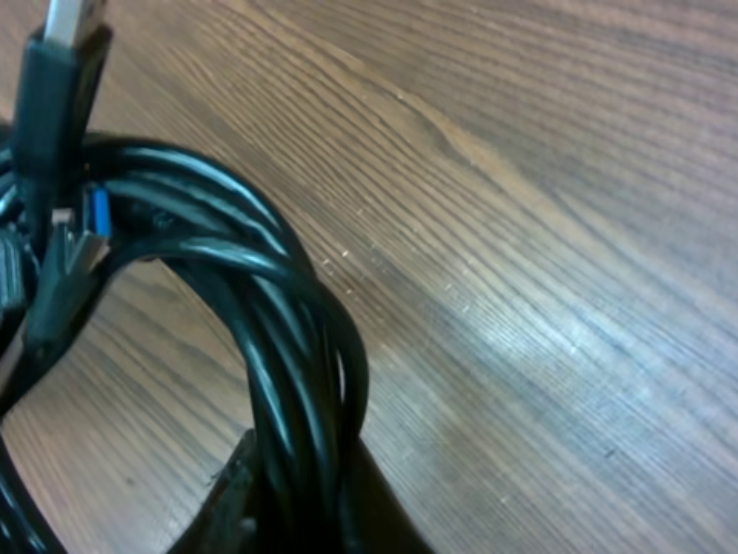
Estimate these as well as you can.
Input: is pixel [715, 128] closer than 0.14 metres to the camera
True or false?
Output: false
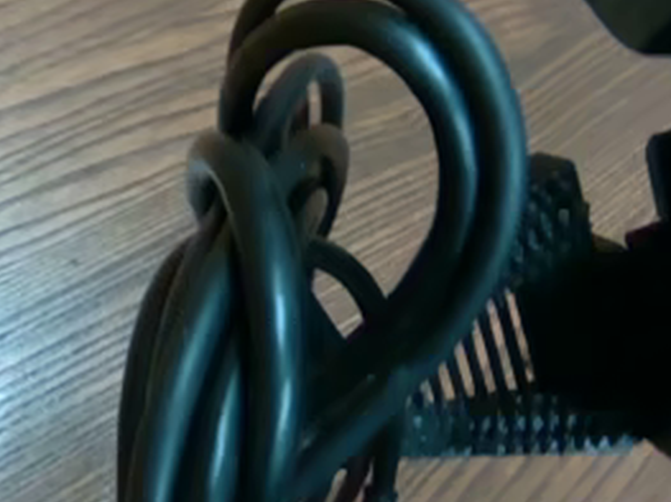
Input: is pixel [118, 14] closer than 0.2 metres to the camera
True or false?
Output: false
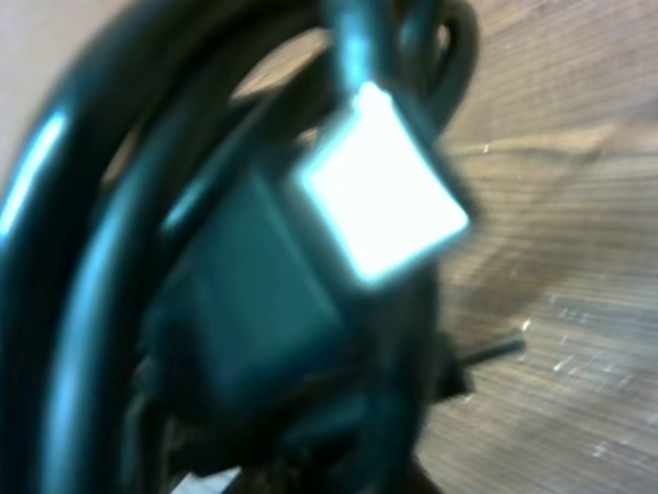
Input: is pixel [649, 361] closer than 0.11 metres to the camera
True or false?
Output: false
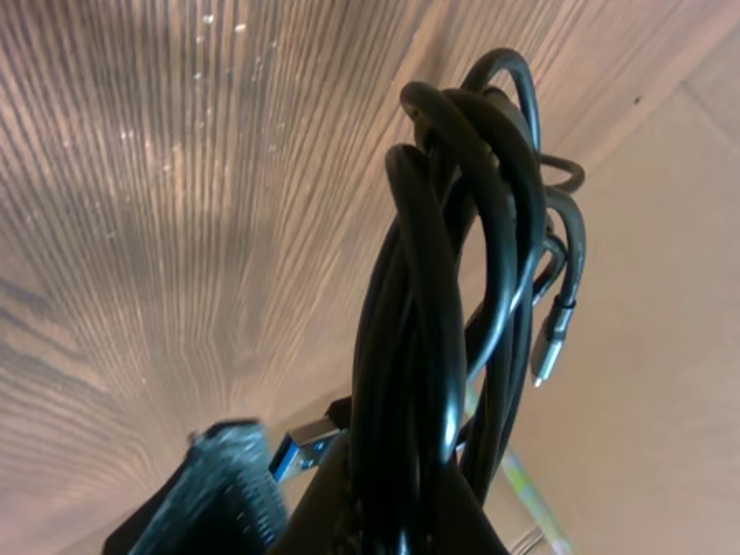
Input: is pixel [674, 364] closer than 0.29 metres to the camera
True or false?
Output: false
